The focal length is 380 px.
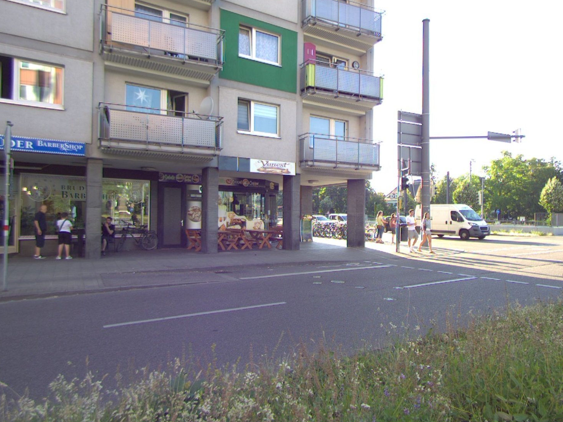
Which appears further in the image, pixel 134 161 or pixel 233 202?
pixel 233 202

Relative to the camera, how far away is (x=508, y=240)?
21.3 metres

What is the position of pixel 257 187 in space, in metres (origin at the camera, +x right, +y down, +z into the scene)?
(-1.14, -1.08, 18.37)

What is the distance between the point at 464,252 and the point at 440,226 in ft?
40.9

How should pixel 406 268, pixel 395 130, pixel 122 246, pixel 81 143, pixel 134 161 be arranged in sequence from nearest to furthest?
1. pixel 406 268
2. pixel 81 143
3. pixel 134 161
4. pixel 122 246
5. pixel 395 130

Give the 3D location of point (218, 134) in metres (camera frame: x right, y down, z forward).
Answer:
(-2.19, -2.55, 13.30)

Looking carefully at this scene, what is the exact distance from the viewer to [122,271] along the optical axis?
1004cm

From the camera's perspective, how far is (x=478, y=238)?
23.1 m

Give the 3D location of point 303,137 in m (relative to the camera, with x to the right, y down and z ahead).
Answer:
(0.99, -3.10, 16.57)

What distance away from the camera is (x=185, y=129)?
41.6 ft

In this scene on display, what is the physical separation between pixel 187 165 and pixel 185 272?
5549 millimetres

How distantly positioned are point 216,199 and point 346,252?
6429 millimetres

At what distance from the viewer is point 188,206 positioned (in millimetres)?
16634

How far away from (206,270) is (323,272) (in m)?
3.32

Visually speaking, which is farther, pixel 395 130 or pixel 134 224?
pixel 395 130

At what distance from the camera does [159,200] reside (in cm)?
1594

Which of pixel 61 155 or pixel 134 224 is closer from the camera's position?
pixel 61 155

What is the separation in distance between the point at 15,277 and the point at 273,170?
353 inches

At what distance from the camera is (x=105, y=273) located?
9598mm

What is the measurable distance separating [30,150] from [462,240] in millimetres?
21345

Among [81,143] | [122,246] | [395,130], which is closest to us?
[81,143]

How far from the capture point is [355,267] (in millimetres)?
11089

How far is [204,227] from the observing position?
14.1 m
